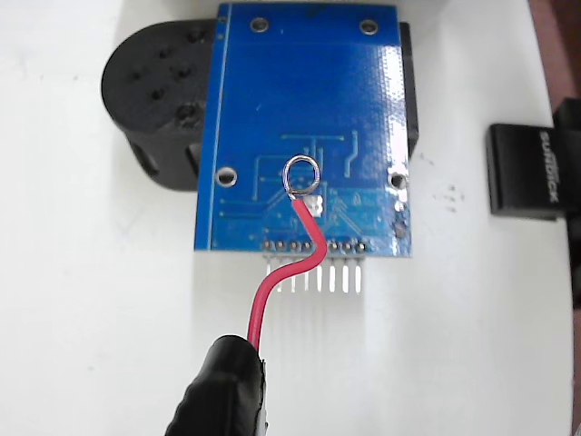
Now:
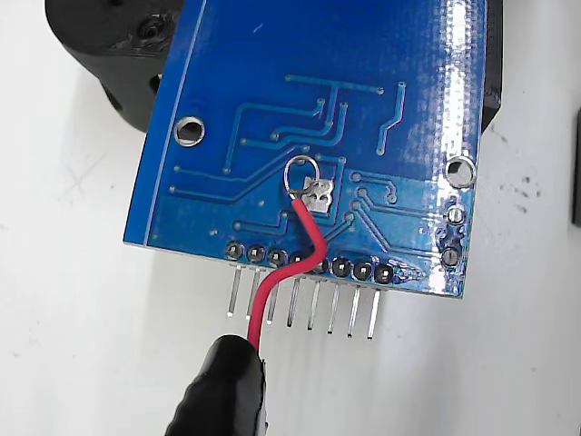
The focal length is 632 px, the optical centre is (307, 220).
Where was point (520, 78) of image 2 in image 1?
[439, 116]
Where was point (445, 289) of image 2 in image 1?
[400, 252]
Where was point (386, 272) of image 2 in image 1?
[362, 246]
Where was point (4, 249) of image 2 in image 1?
[71, 289]
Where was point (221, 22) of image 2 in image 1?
[234, 105]
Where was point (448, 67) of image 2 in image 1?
[381, 117]
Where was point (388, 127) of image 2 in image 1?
[349, 159]
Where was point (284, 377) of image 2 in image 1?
[299, 349]
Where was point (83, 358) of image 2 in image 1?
[147, 360]
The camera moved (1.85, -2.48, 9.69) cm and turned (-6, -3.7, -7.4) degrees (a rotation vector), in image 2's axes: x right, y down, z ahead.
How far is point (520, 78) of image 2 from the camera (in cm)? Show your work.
Same point in image 1: (439, 116)
Lens distortion: too large to triangulate
Depth by eye: about 24.9 cm
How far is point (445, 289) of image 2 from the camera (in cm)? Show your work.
Same point in image 1: (400, 252)
Lens distortion: small
With the camera's turn undone = (400, 252) rotated by (6, 3.7, 7.4) degrees = (441, 200)
Parallax in y = 200 - 289 = -89 px
Pixels from centre = 200 - 220 = -20 px
Depth = (focal length * move down - pixels from centre * move ahead) / parallax = (632 * (-2.48) - (-20) * 9.69) / (-89) = (-1567.36 - (-193.8)) / (-89) = -1373.56 / (-89) = 15.4 cm
